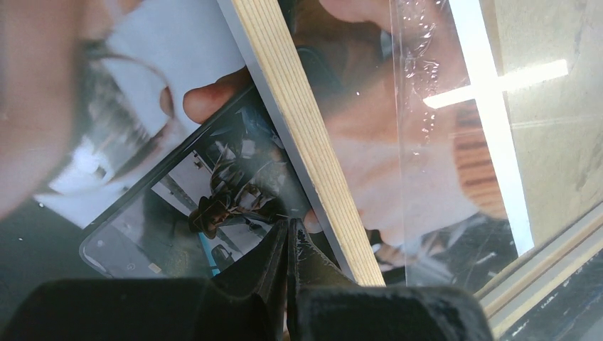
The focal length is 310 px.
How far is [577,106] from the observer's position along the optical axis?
0.229 m

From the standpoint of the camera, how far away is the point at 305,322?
3.0cm

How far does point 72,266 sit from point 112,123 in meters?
0.063

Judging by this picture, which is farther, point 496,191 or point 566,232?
point 566,232

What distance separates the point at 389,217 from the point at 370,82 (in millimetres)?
82

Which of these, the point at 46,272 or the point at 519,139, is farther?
the point at 519,139

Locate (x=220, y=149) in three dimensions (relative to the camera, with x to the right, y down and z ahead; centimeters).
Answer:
(-3.8, -1.1, 13.5)

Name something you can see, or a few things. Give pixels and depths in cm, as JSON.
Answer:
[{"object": "sheet", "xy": [427, 106], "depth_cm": 16.9}]

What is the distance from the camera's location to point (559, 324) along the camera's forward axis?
1.100 ft

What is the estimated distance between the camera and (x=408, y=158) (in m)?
0.176

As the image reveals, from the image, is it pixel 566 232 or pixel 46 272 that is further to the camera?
pixel 566 232

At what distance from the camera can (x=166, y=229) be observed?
0.447 feet

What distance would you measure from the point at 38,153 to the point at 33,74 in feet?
0.090

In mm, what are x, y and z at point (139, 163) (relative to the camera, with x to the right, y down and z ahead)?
(-68, -4, 124)

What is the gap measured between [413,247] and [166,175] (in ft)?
0.515

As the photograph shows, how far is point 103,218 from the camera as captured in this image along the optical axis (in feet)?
0.409

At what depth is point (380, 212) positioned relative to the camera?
18.1 centimetres

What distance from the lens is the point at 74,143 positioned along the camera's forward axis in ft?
0.370
